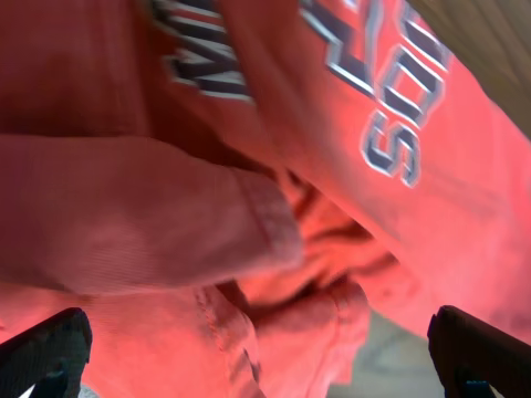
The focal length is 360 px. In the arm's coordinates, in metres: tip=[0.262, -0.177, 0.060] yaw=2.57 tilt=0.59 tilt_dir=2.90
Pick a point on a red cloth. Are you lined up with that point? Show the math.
Red cloth: pixel (77, 167)
Spot straight below the gripper: (210, 279)
Error right in the image ≈ -0.035 m
Error up in the image ≈ 0.039 m
Image right, in the arm's axes = (cos(yaw), sin(yaw)) = (cos(2.57), sin(2.57)) = (-0.841, 0.541)
Image up, in the arm's axes = (-sin(yaw), cos(yaw)) = (-0.541, -0.841)
Move = error right × image right + error up × image up = -0.035 × (-0.841, 0.541) + 0.039 × (-0.541, -0.841) = (0.008, -0.052) m
Goal = tip + move = (0.262, -0.177) + (0.008, -0.052) = (0.270, -0.229) m
Distance to move = √(0.008² + (-0.052)²) = 0.053 m
Lined up (within 0.02 m)? 0.053 ≥ 0.02, so no
